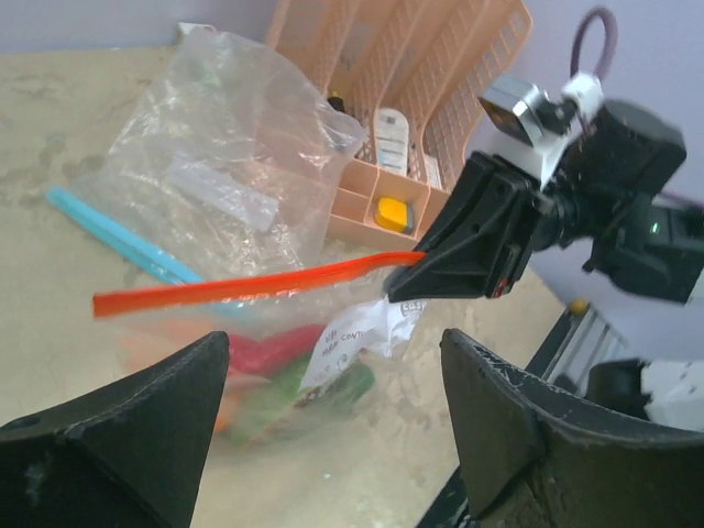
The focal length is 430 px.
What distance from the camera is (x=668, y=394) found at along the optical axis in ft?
1.422

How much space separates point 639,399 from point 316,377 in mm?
369

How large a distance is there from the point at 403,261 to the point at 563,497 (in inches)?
9.84

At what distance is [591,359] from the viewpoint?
69.8cm

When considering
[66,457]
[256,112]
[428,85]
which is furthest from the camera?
[428,85]

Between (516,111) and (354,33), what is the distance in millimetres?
493

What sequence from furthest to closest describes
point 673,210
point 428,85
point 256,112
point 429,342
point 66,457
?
point 428,85, point 429,342, point 256,112, point 673,210, point 66,457

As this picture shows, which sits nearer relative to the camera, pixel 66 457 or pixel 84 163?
pixel 66 457

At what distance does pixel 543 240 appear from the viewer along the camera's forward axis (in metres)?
0.334

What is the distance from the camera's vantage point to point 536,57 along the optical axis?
2.181 ft

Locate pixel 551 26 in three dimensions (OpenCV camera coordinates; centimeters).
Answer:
(29.1, -36.1, 63.4)

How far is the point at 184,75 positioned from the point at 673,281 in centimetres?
49.7

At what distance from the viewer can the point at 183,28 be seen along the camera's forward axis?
62.4 centimetres

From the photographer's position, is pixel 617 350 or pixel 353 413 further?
pixel 617 350

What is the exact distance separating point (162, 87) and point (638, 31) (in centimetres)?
61.3

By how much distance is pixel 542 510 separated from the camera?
0.232 ft

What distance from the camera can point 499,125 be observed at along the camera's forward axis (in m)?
0.305

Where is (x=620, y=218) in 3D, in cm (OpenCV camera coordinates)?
(20.5, -3.9, 33.0)

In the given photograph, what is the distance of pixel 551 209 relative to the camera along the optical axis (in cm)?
29.5

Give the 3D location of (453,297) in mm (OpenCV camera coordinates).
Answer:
(76, 24, 340)

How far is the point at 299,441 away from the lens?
1.369 ft

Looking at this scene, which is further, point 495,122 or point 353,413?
point 353,413

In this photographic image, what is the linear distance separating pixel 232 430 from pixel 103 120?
39.9cm
